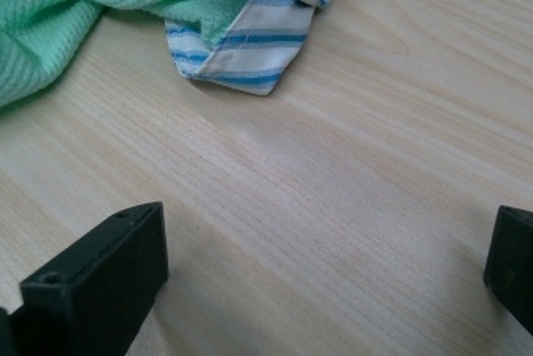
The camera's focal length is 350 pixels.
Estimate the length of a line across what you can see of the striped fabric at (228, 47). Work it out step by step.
Actual span ~ 5.0 cm
Opposite edges: (170, 47), (299, 47)
Span in pixels = 299 - 170 = 129 px
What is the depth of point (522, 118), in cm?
12.4
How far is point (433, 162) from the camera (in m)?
0.116
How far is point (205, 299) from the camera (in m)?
0.097
